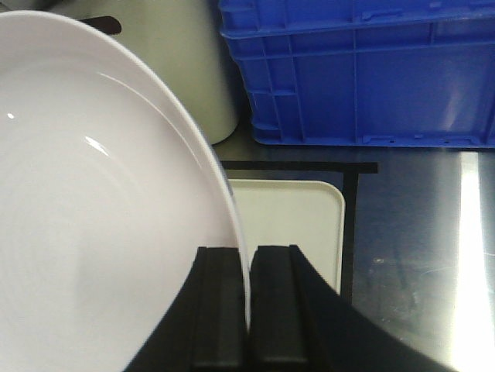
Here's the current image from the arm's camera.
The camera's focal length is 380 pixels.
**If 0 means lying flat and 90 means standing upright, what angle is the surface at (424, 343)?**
0°

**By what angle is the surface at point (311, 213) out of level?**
1°

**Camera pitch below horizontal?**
47°

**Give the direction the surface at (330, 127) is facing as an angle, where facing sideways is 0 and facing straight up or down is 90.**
0°

